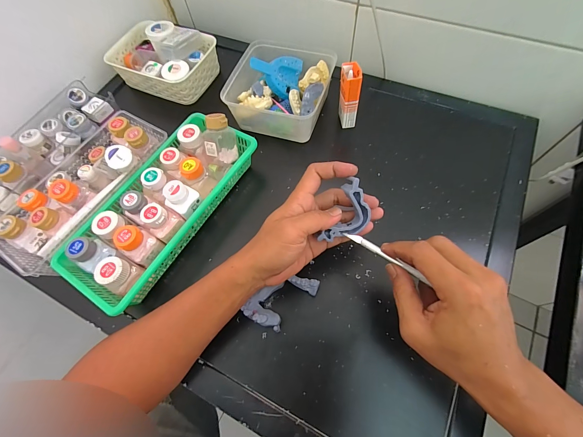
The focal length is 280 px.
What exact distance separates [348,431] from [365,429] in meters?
0.020

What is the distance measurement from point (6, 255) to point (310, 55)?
548mm

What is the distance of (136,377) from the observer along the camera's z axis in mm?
284

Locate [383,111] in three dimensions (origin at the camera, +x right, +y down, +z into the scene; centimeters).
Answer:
(16.4, -19.2, 49.5)

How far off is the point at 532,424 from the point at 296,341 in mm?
225

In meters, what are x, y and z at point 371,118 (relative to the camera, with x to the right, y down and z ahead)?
(0.143, -0.179, 0.492)

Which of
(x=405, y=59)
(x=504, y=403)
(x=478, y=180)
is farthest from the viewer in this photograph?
(x=405, y=59)

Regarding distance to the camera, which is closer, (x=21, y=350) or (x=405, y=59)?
(x=405, y=59)

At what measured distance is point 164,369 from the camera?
0.292 meters

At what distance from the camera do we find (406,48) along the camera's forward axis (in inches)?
19.21

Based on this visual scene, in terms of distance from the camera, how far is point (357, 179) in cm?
30.0

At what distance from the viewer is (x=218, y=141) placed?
0.405 metres

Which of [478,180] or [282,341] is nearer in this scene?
[282,341]

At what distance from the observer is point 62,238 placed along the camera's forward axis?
365 mm

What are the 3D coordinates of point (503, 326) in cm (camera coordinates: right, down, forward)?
(16.7, 8.6, 21.8)

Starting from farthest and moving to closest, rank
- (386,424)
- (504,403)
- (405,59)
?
(405,59) → (386,424) → (504,403)

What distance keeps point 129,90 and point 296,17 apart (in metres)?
0.459

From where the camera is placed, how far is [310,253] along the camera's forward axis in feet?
1.097

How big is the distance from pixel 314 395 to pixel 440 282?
20.7cm

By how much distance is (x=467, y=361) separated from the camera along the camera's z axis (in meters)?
0.216

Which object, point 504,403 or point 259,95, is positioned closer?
point 504,403

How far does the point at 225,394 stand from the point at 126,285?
7.13 inches

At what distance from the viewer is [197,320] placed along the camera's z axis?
0.301m
